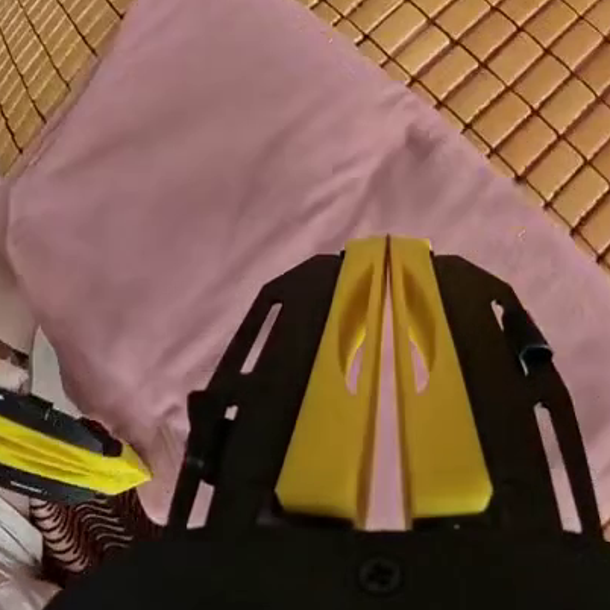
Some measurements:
the spot at pixel (x=179, y=163) camera range: 29 cm
greater camera distance (the spot at pixel (x=205, y=595), the spot at pixel (x=545, y=131)): The spot at pixel (x=545, y=131)
camera-nearest of the spot at pixel (x=442, y=481) and the spot at pixel (x=581, y=196): The spot at pixel (x=442, y=481)
